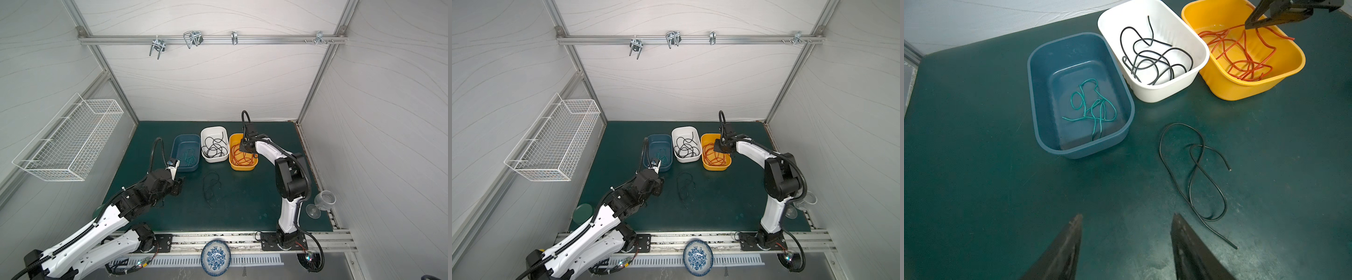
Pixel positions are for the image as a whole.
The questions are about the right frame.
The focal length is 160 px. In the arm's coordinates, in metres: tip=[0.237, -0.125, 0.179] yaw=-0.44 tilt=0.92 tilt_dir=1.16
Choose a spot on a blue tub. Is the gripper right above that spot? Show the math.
Blue tub: at (1033, 96)
Going straight down, the gripper lands at: (1127, 220)
Error right in the image ~ -0.160 m
Error up in the image ~ 0.182 m
Image right, in the arm's axes = (cos(yaw), sin(yaw)) = (cos(-0.44), sin(-0.44)) = (0.905, -0.426)
Image up, in the arm's axes = (-sin(yaw), cos(yaw)) = (0.426, 0.905)
Move = error right * image right + error up * image up = -0.160 * (0.905, -0.426) + 0.182 * (0.426, 0.905) = (-0.067, 0.233) m
Target = tip + move = (0.237, -0.125) + (-0.067, 0.233) = (0.170, 0.108) m
Distance to move = sqrt((-0.067)**2 + 0.233**2) = 0.242 m
Lined up (within 0.02 m)? 0.242 >= 0.02, so no
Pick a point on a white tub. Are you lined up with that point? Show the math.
White tub: at (1202, 55)
Going straight down, the gripper lands at: (1127, 220)
Error right in the image ~ 0.151 m
Error up in the image ~ 0.267 m
Image right, in the arm's axes = (cos(yaw), sin(yaw)) = (cos(-0.44), sin(-0.44)) = (0.905, -0.426)
Image up, in the arm's axes = (-sin(yaw), cos(yaw)) = (0.426, 0.905)
Move = error right * image right + error up * image up = 0.151 * (0.905, -0.426) + 0.267 * (0.426, 0.905) = (0.250, 0.177) m
Target = tip + move = (0.237, -0.125) + (0.250, 0.177) = (0.487, 0.052) m
Distance to move = sqrt(0.250**2 + 0.177**2) = 0.306 m
Lined up (within 0.02 m)? 0.306 >= 0.02, so no
